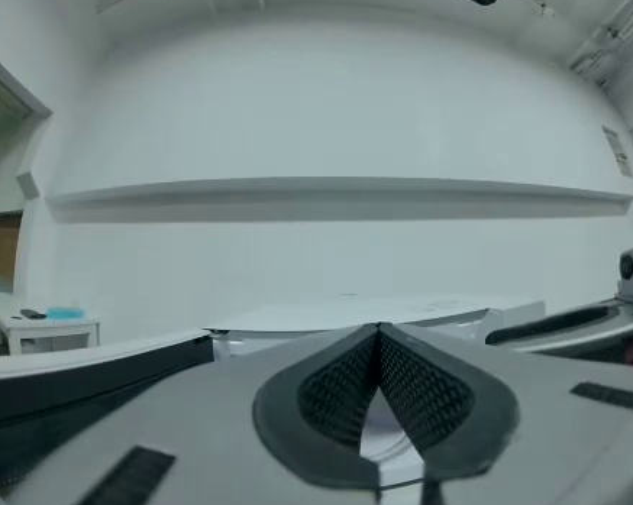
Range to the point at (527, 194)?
That's 32.9 inches.
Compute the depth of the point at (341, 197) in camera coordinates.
It's about 38.4 inches away.
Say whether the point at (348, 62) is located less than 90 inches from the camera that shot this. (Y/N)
Y
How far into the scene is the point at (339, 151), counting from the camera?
Roughly 33.7 inches from the viewpoint.
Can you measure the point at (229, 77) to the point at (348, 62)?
I get 25.9 inches.
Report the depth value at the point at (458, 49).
The depth is 34.4 inches.
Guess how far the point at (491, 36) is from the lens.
Depth: 34.0 inches.
